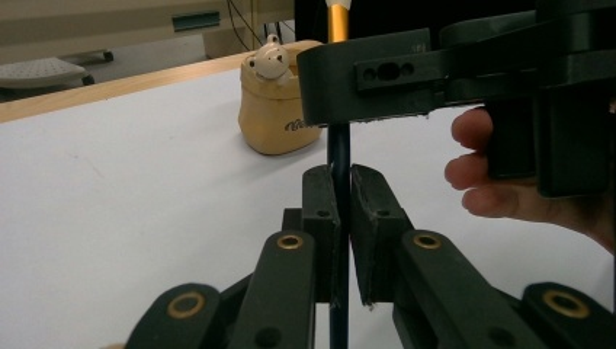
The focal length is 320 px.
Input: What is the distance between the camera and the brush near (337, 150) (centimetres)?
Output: 9.2 centimetres
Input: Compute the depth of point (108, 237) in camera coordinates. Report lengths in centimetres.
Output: 22.2 centimetres
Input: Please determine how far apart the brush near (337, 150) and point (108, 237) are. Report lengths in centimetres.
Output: 20.5 centimetres
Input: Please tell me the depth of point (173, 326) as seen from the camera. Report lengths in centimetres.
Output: 5.2 centimetres
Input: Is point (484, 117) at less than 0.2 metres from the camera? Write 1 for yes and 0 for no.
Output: 1
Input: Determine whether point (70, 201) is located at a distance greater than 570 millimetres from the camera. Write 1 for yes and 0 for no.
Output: 0
